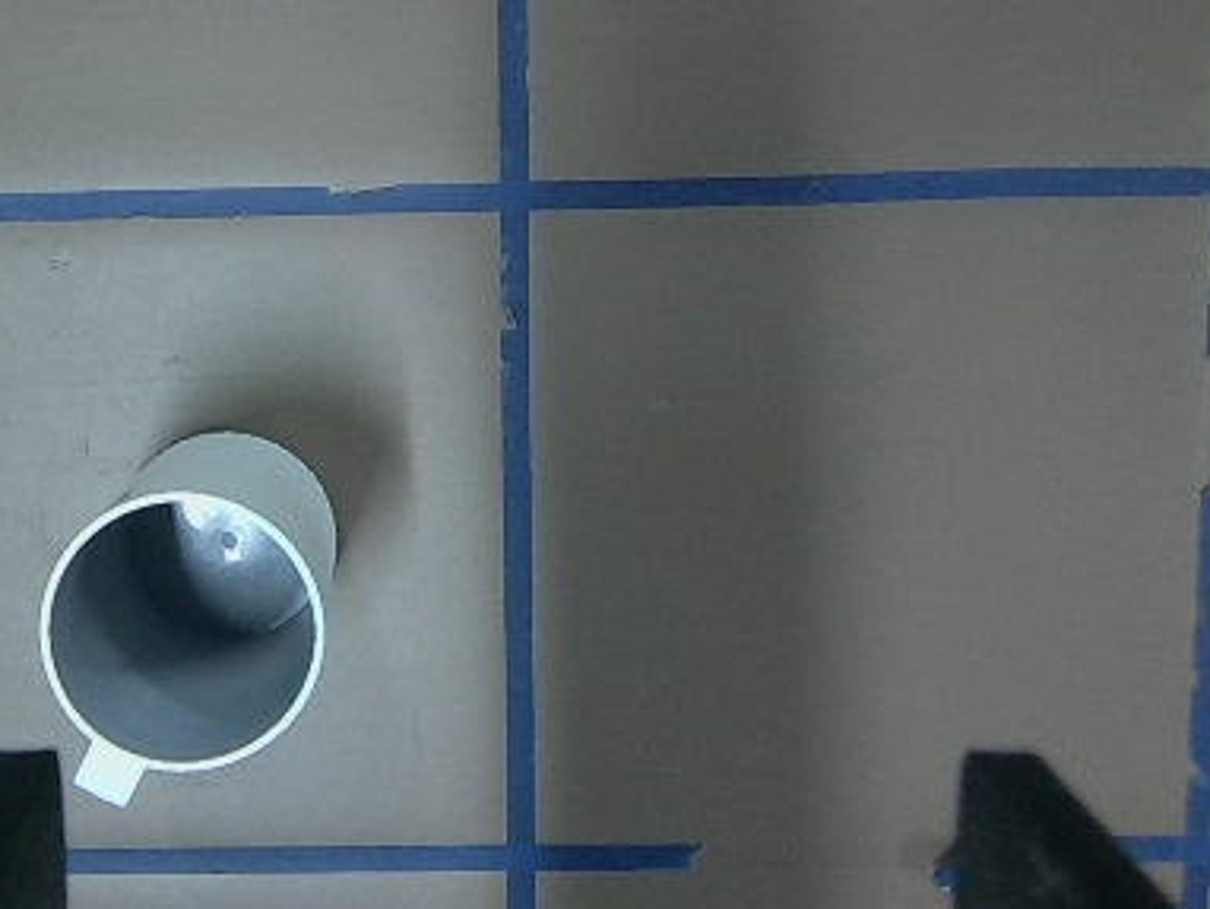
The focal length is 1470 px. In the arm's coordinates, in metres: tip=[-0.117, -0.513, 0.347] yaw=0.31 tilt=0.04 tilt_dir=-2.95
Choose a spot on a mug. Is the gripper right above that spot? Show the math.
Mug: at (188, 622)
Spot straight below the gripper: (459, 321)
Offset right in the image ≈ -0.096 m
Offset up in the image ≈ -0.106 m
Image right, in the arm's axes = (cos(yaw), sin(yaw)) = (cos(0.31), sin(0.31)) = (0.952, 0.305)
Image up, in the arm's axes = (-sin(yaw), cos(yaw)) = (-0.305, 0.952)
Move = offset right · image right + offset up · image up = -0.096 · (0.952, 0.305) + (-0.106) · (-0.305, 0.952) = (-0.059, -0.130) m
Goal = tip + move = (-0.117, -0.513) + (-0.059, -0.130) = (-0.176, -0.643) m
Length of the move = √((-0.059)² + (-0.130)²) = 0.143 m
Lined up (within 0.02 m)? 0.143 ≥ 0.02, so no
